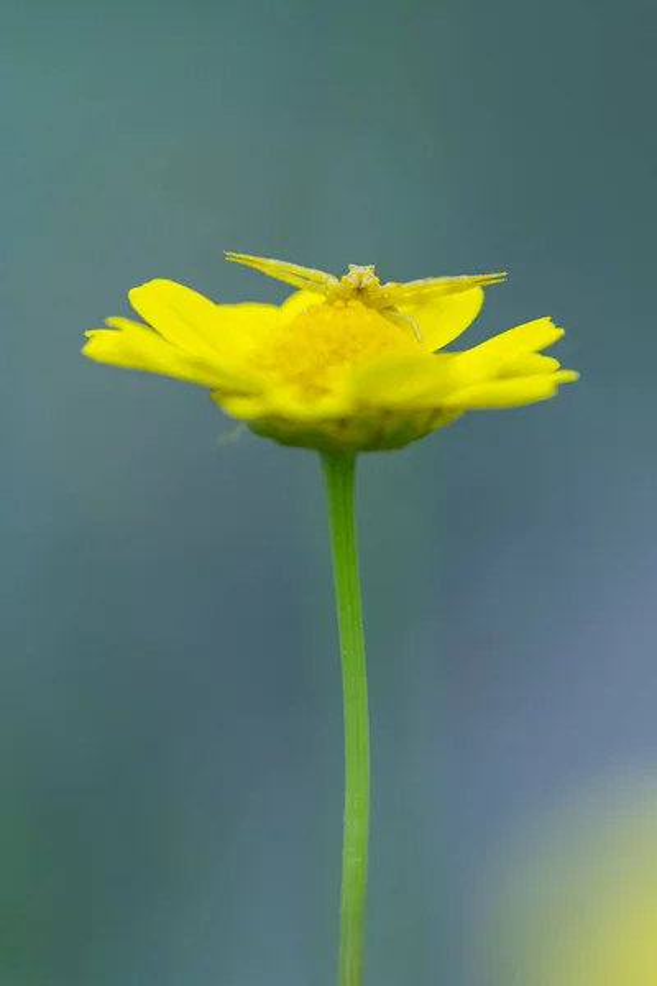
Report the depth value at the daisy flower head. Answer in mm. Answer: 116mm
Could you estimate how far the yellow crab spider is from the camera in mm? Answer: 124mm
More than 64mm between the camera and the yellow petal seen at x=161, y=357? Yes or no? Answer: yes
If I'm looking through this camera, how far away is point x=404, y=424 in mm? Answer: 111mm
Is point x=286, y=349 more than 67mm from where the picture was taken? Yes or no? Answer: yes
How far back from the lens is point x=409, y=375 in mm? Answer: 105mm
distance from camera to point x=329, y=431 in mm? Answer: 110mm
What is the distance between the daisy flower head seen at x=334, y=357 and the yellow crab spider seen at x=367, y=285, measured point to point in mm? Answer: 10mm
